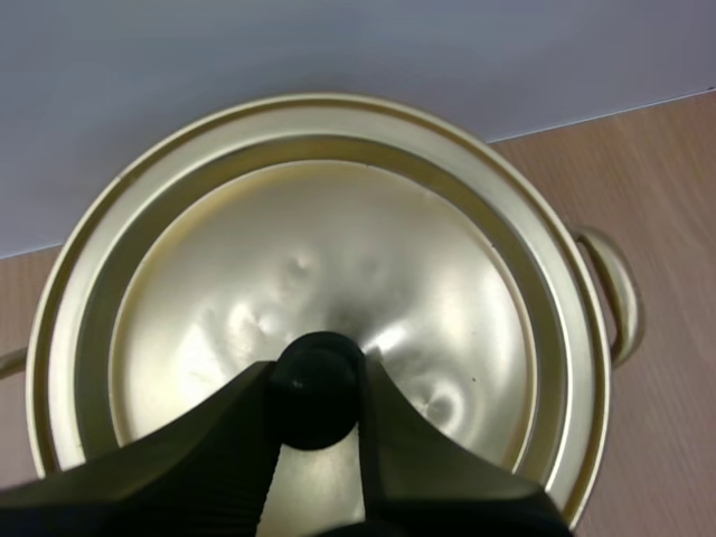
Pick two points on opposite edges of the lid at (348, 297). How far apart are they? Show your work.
Actual size ≈ 17.8 cm
Edge pixels: (54, 271), (600, 320)
Size in the image = √((600 − 54)² + (320 − 271)²) = 548 px
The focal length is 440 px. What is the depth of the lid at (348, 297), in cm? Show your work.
Distance = focal length × actual size ÷ size in the image = 440 × 17.8 ÷ 548 = 14.3 cm
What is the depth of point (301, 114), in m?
0.147
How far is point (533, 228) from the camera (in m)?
0.143
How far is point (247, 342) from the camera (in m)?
0.149
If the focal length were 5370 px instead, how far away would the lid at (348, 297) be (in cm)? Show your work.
Distance = focal length × actual size ÷ size in the image = 5370 × 17.8 ÷ 548 = 174.4 cm
